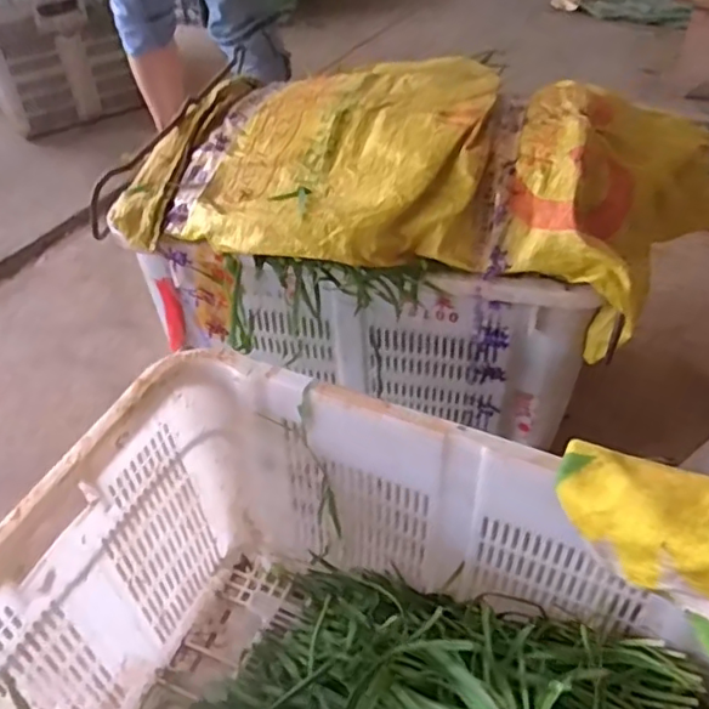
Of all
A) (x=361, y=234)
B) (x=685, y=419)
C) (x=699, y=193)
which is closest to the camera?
(x=361, y=234)

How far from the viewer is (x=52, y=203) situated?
5.610 ft

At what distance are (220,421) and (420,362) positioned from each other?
0.963 feet

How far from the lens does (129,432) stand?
712 millimetres

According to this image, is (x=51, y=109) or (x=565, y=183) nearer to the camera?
(x=565, y=183)

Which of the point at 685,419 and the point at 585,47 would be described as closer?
the point at 685,419

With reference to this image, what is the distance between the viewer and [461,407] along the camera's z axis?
100.8 cm

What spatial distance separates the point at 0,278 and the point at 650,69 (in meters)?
1.954

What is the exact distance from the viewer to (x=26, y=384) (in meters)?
1.272

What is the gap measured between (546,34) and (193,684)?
230.0cm

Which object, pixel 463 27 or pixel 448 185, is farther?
pixel 463 27

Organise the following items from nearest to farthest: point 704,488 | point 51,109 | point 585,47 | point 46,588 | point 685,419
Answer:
point 704,488, point 46,588, point 685,419, point 51,109, point 585,47

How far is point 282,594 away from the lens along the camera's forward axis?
3.066ft

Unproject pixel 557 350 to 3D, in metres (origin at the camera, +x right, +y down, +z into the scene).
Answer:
(0.263, -0.006, 0.901)

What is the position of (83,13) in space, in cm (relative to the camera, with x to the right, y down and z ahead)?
(-70.7, -88.8, 185.8)

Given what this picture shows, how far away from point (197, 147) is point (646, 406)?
83.4 cm

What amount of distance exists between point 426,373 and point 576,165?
1.115 ft

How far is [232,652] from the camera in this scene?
88.6 centimetres

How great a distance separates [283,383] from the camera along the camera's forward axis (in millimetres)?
732

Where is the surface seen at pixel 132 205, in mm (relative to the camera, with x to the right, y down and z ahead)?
(-286, -192, 917)

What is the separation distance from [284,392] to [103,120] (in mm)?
1649

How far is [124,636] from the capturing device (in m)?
0.800

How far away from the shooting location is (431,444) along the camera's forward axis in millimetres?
692
